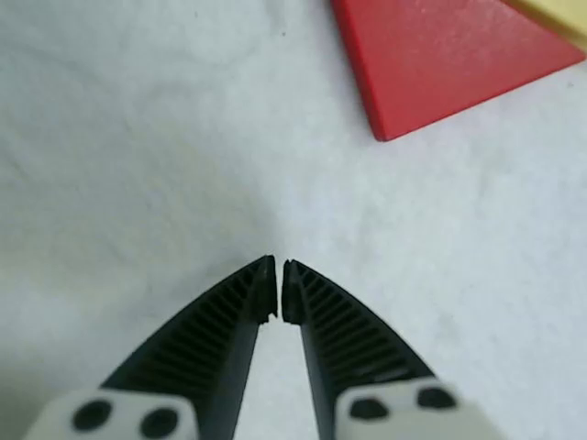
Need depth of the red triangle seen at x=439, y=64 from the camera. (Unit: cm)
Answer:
12.8
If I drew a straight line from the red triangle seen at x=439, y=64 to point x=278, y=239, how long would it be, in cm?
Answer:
7.4
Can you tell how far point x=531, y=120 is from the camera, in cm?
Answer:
14.1
